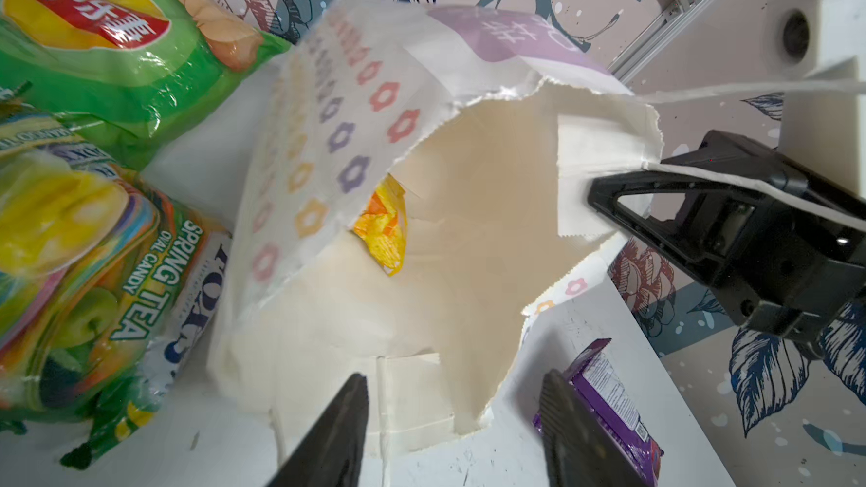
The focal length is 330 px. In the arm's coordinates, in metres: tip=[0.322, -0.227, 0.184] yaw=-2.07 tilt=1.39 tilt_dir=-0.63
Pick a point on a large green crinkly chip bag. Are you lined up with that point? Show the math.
Large green crinkly chip bag: pixel (115, 41)
Spot straight below the gripper: below the image
Gap right in the image ≈ -0.187 m
Gap up in the image ≈ 0.171 m
Image right, in the arm's axes = (cos(yaw), sin(yaw)) = (cos(-2.07), sin(-2.07)) = (-0.479, -0.878)
Image up, in the arm's axes = (-sin(yaw), cos(yaw)) = (0.878, -0.479)
Move = gap right * image right + gap up * image up = -0.187 * (-0.479, -0.878) + 0.171 * (0.878, -0.479) = (0.240, 0.082) m
New position = tip + move = (0.322, -0.227) + (0.240, 0.082) = (0.562, -0.145) m
Length of the move = sqrt(0.240^2 + 0.082^2) = 0.254 m
Lined up (within 0.02 m)? 0.254 >= 0.02, so no
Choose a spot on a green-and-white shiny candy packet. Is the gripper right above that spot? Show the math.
Green-and-white shiny candy packet: pixel (164, 299)
Spot straight below the gripper: below the image
Gap right in the image ≈ -0.088 m
Gap up in the image ≈ 0.055 m
Image right, in the arm's axes = (cos(yaw), sin(yaw)) = (cos(-2.07), sin(-2.07)) = (-0.479, -0.878)
Image up, in the arm's axes = (-sin(yaw), cos(yaw)) = (0.878, -0.479)
Move = gap right * image right + gap up * image up = -0.088 * (-0.479, -0.878) + 0.055 * (0.878, -0.479) = (0.090, 0.051) m
New position = tip + move = (0.322, -0.227) + (0.090, 0.051) = (0.412, -0.176) m
Length of the move = sqrt(0.090^2 + 0.051^2) = 0.103 m
Lined up (within 0.02 m)? 0.103 >= 0.02, so no
